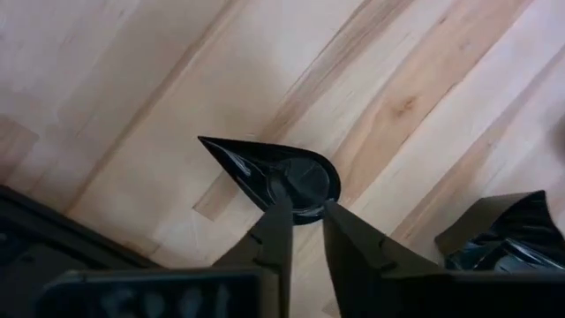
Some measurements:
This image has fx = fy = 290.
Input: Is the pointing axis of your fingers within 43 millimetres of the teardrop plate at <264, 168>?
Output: Yes
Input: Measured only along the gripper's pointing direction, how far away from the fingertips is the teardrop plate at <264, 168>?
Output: 62 millimetres
